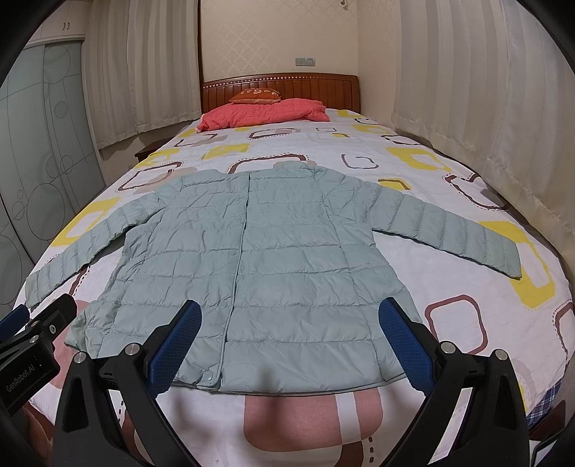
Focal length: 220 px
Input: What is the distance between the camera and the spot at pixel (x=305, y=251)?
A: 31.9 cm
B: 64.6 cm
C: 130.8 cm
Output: A
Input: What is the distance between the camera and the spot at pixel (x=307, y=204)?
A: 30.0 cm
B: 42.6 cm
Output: B
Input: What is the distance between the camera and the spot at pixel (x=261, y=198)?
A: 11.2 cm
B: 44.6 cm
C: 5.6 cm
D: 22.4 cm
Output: B
